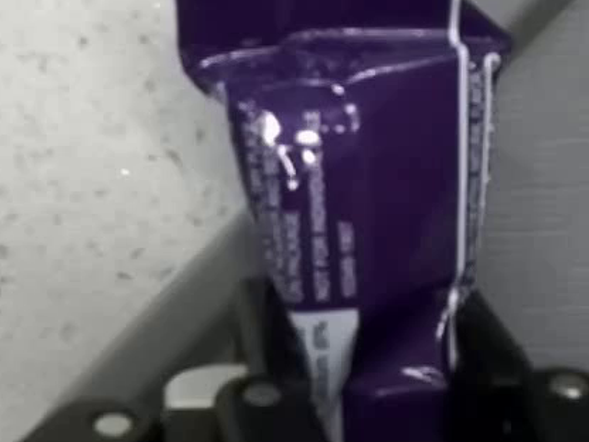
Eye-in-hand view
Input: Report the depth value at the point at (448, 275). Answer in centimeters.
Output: 14.9 cm.
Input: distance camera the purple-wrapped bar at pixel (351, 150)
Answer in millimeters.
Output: 138 mm.
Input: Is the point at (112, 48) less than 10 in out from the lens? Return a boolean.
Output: True
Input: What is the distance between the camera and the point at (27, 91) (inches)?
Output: 7.6 in.
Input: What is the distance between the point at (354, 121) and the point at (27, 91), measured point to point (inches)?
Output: 3.2 in.
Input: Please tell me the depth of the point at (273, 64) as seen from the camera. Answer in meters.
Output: 0.142 m.
